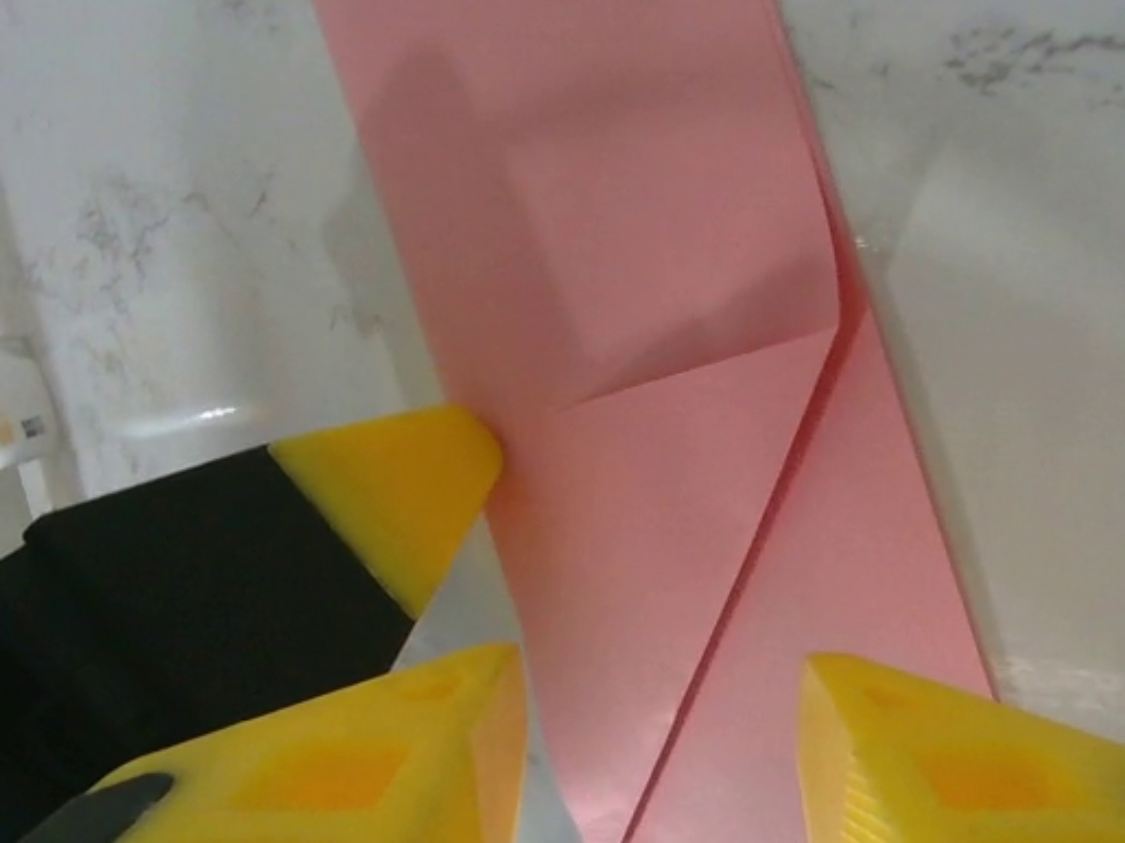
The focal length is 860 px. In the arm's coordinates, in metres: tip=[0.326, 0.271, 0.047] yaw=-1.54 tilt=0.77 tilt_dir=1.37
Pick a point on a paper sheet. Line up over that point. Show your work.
Paper sheet: pixel (617, 267)
Where the gripper would land: (838, 576)
Gap right in the picture ≈ -0.040 m
Gap up in the picture ≈ 0.038 m
Picture right, in the arm's axes = (cos(yaw), sin(yaw)) = (cos(-1.54), sin(-1.54)) = (0.031, -1.000)
Picture up, in the arm's axes = (-sin(yaw), cos(yaw)) = (1.000, 0.031)
Move = gap right × picture right + gap up × picture up = -0.040 × (0.031, -1.000) + 0.038 × (1.000, 0.031) = (0.037, 0.041) m
Goal = tip + move = (0.326, 0.271) + (0.037, 0.041) = (0.363, 0.312) m
Length of the move = √(0.037² + 0.041²) = 0.055 m
Lined up already (within 0.02 m)? 0.055 ≥ 0.02, so no
